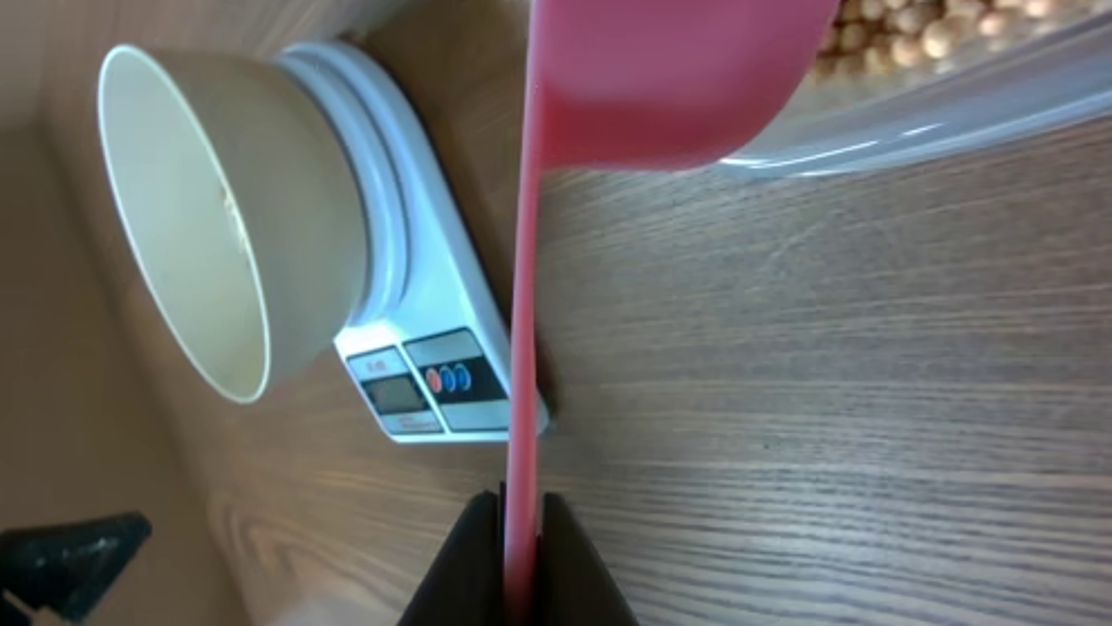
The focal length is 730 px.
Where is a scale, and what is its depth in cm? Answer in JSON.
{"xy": [422, 339], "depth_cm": 36.2}
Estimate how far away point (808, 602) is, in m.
0.264
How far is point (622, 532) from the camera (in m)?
0.332
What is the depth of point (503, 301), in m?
0.336
